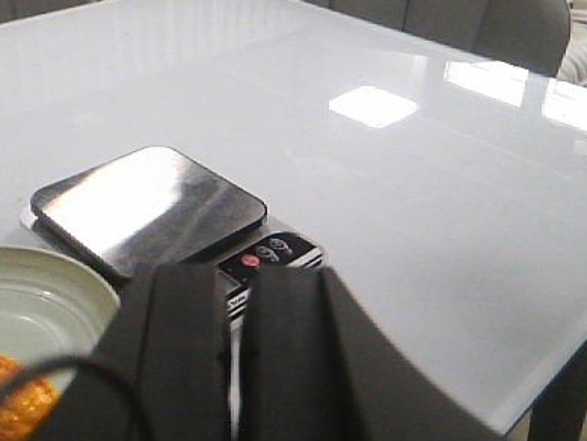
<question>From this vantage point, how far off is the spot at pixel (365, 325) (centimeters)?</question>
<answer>9.5 cm</answer>
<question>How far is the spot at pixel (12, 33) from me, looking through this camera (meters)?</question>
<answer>0.922 m</answer>
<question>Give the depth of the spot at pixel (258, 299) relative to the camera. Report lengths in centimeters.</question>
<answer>10.5 cm</answer>
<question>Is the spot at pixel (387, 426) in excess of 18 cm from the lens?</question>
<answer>No</answer>
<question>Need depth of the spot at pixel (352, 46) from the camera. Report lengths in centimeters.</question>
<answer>95.9 cm</answer>
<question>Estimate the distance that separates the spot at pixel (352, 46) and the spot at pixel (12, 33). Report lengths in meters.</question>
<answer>0.443 m</answer>
